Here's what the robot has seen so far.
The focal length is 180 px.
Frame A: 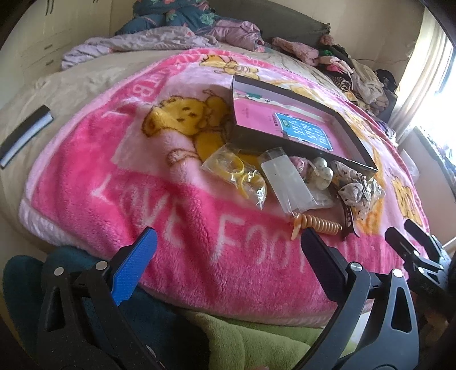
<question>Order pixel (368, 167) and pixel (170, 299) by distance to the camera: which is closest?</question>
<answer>Pixel (170, 299).</answer>
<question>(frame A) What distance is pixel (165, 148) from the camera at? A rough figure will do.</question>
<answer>Around 8 inches.</answer>
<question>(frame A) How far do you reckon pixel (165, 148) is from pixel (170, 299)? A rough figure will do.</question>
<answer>Around 7 inches.</answer>
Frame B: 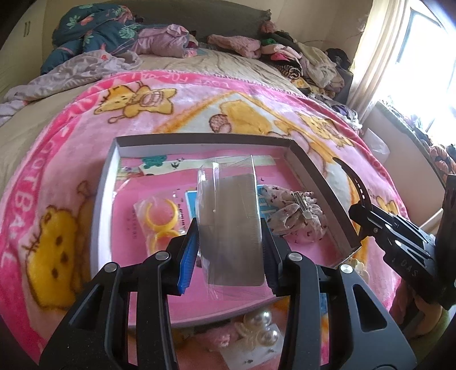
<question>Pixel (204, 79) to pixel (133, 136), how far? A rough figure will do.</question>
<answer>Around 18 inches.</answer>
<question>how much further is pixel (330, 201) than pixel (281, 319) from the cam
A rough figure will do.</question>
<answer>Around 4 inches.</answer>
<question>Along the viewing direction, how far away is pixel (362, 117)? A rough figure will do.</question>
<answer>Around 50 inches.</answer>
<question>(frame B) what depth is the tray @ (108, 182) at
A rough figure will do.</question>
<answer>Around 7 inches.</answer>
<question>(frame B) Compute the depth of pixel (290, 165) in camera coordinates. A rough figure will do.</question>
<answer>Around 12 inches.</answer>
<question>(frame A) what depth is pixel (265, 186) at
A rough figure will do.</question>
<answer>Around 8 inches.</answer>
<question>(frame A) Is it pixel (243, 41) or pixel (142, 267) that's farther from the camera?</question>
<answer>Pixel (243, 41).</answer>
